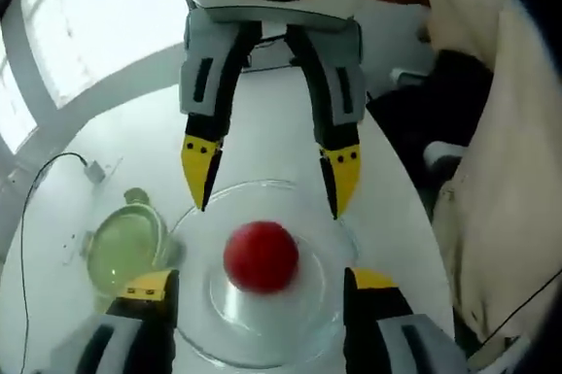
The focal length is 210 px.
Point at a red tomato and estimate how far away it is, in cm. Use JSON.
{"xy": [261, 255], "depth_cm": 15.8}
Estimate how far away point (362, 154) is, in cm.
28.6
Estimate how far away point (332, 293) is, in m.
0.174
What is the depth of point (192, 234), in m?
0.248
